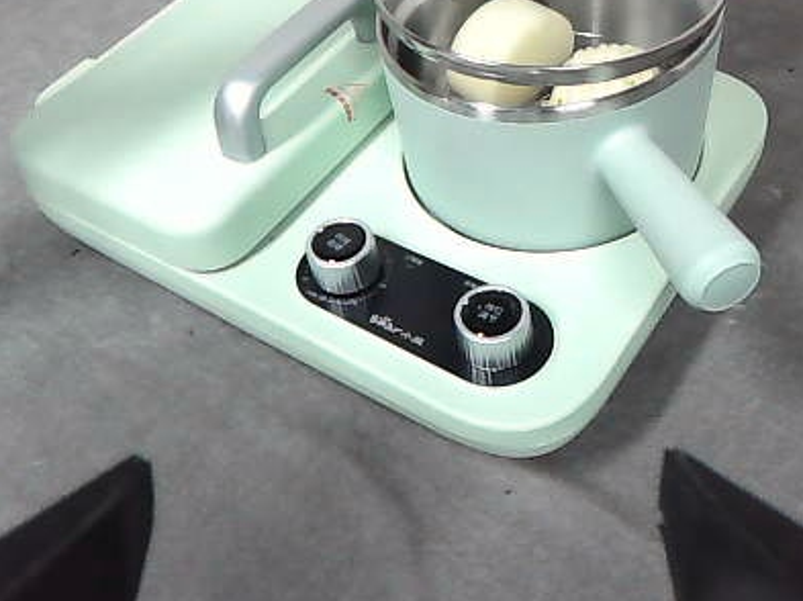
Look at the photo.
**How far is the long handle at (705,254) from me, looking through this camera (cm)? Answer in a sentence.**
The long handle at (705,254) has a depth from the camera of 34 cm.

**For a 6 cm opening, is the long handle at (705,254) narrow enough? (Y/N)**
Y

